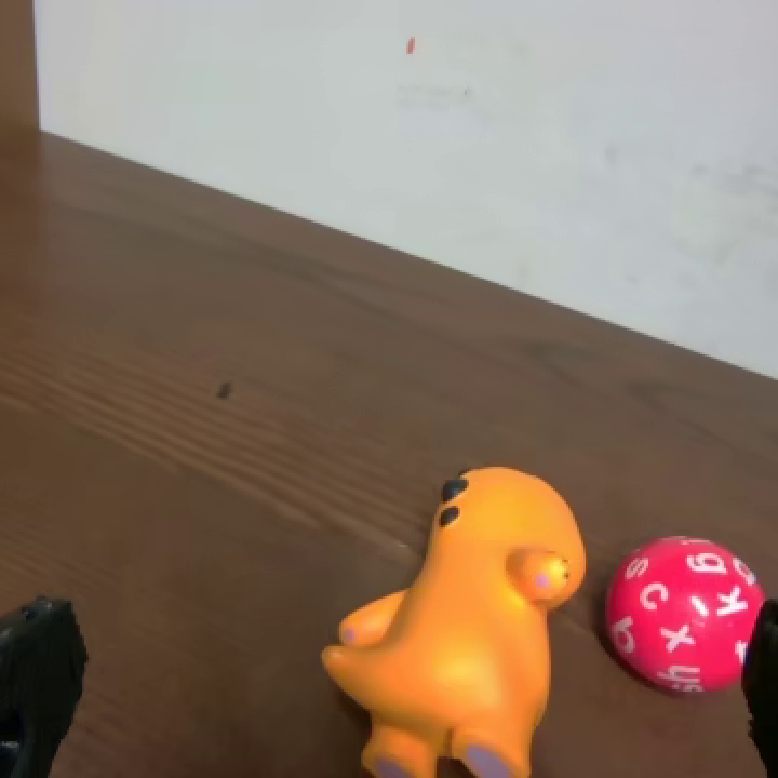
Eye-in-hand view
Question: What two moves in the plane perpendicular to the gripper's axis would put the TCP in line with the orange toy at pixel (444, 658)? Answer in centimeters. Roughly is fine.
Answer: 1 right; 10 down

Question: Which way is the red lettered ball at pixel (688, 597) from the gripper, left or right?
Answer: right

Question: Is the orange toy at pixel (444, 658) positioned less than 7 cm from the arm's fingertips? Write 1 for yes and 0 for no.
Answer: 0

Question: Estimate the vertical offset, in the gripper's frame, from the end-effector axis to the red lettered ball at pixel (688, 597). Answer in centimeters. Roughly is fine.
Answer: 13 down

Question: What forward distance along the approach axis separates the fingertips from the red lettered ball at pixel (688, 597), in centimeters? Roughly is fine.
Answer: 15

